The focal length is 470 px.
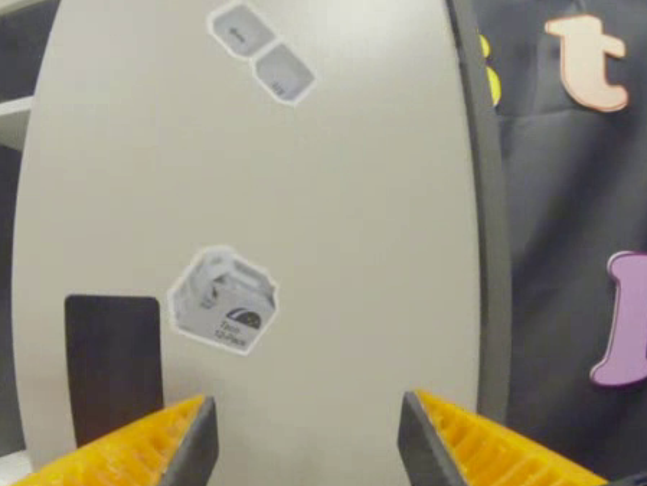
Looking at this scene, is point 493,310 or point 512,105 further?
point 512,105

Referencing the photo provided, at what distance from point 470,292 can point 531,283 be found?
60.2 centimetres

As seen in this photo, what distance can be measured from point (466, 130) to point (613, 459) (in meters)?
0.917

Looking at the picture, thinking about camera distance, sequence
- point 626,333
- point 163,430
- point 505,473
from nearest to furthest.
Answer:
point 505,473
point 163,430
point 626,333

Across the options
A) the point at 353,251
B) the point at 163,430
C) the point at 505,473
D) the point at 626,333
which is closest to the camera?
the point at 505,473

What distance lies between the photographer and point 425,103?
279 mm

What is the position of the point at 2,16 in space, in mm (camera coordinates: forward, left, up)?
(377, 373, 296)

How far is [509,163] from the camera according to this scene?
0.809 metres

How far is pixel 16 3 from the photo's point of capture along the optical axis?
1.197 feet

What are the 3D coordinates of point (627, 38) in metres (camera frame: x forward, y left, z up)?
(0.767, -0.693, 0.501)

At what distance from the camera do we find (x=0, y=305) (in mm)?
432

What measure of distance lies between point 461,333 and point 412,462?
0.151 m

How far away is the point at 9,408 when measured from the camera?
1.379 ft

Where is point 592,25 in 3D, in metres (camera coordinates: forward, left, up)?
(0.789, -0.613, 0.534)

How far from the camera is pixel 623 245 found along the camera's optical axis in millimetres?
753

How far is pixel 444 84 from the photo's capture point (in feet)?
0.933

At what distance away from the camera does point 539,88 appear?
80.9 cm

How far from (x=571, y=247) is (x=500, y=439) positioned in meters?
0.792

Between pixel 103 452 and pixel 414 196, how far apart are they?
8.81 inches

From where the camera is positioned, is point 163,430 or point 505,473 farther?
point 163,430

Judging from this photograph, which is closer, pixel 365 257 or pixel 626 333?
pixel 365 257

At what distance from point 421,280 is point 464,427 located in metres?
0.152

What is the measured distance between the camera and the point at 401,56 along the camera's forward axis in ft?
0.916
